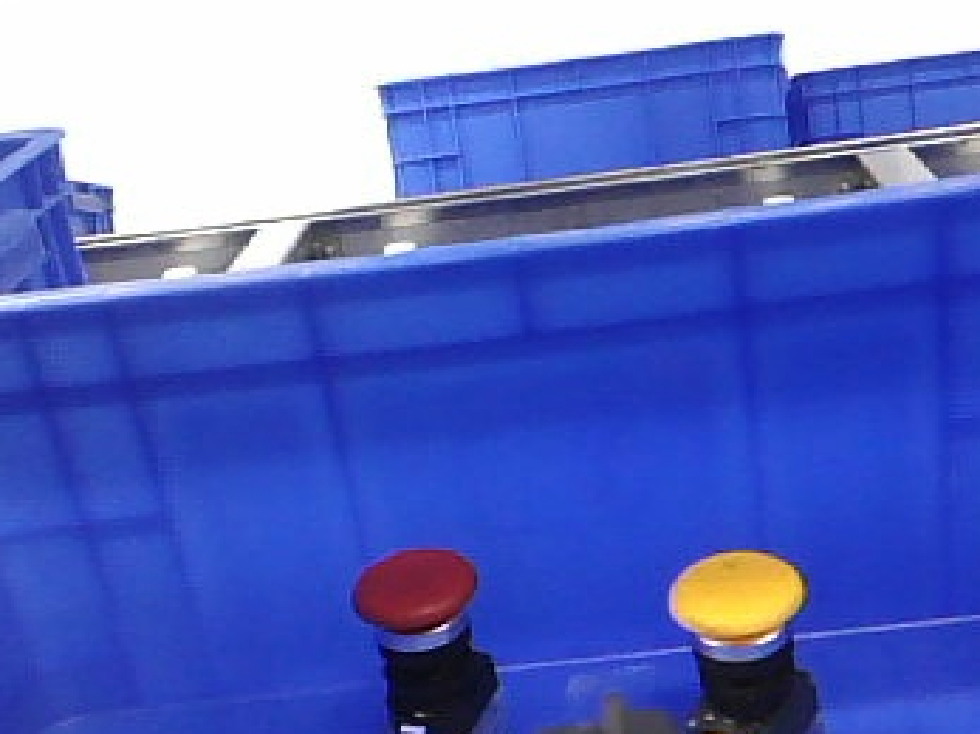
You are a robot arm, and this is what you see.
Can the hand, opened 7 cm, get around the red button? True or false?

true

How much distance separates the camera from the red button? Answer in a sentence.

The distance between the lens and the red button is 42.5 cm.

